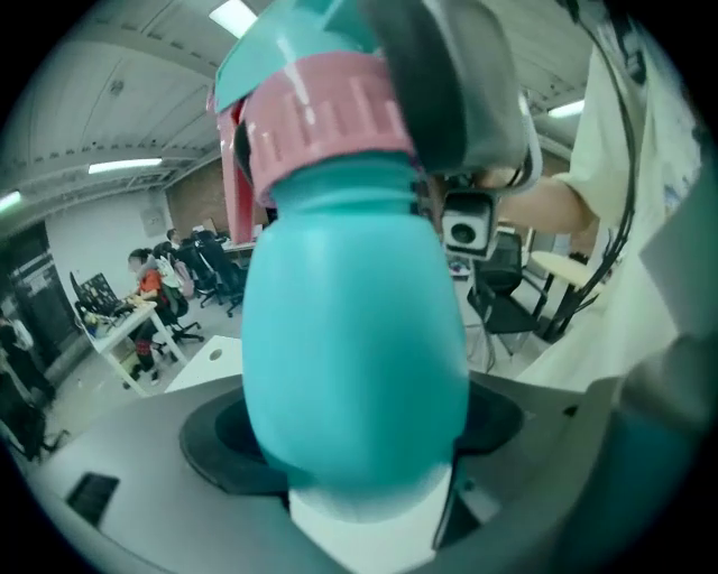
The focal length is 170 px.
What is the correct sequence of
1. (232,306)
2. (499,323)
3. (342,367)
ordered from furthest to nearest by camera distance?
(232,306) > (499,323) > (342,367)

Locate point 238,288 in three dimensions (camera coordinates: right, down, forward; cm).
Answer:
(-151.0, 1.6, 190.5)

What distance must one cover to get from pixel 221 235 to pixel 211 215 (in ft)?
1.771

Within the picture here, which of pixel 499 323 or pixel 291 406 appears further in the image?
pixel 499 323

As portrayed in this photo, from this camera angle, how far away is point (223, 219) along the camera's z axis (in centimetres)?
281.1

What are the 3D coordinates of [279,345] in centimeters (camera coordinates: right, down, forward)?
(-2.4, 1.8, 4.9)

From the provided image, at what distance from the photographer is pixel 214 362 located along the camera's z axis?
451 mm

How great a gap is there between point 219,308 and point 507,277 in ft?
11.487

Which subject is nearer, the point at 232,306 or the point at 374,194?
the point at 374,194

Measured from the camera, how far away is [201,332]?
164.0 centimetres

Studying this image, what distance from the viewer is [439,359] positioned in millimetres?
52

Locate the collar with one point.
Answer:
[324, 118]

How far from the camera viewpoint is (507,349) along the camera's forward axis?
1243mm

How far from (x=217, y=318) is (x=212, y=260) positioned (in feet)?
2.680

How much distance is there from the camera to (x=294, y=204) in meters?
0.057

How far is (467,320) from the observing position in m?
1.696

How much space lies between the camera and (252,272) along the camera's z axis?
58 millimetres

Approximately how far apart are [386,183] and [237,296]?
270.8 cm
